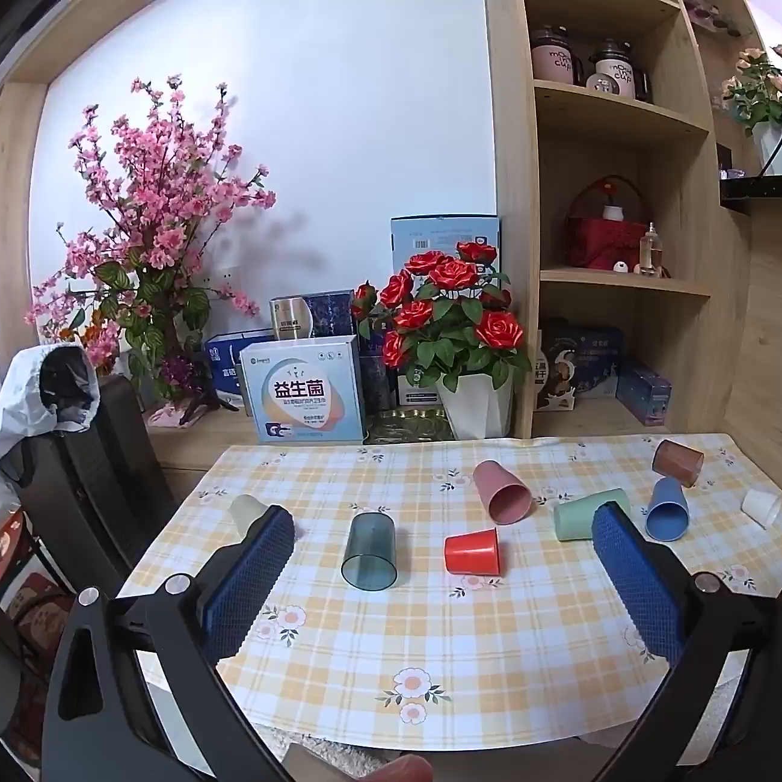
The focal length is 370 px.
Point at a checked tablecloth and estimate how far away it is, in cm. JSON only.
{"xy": [444, 656], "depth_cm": 33.4}
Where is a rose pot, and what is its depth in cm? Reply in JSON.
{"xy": [477, 397], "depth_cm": 70.8}
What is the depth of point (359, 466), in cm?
69.3
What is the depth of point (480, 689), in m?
0.292
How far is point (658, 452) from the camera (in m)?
0.612
